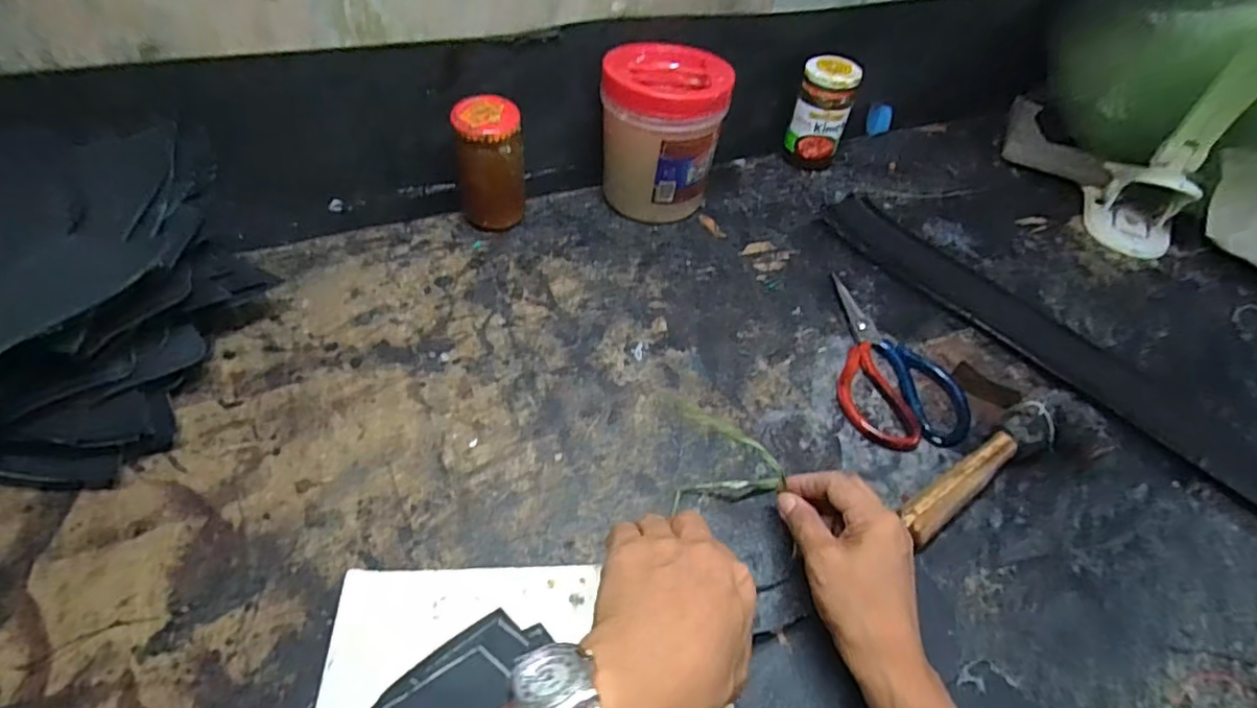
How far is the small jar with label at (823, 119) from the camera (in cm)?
68.7
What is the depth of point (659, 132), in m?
0.558
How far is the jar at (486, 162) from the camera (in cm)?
57.5
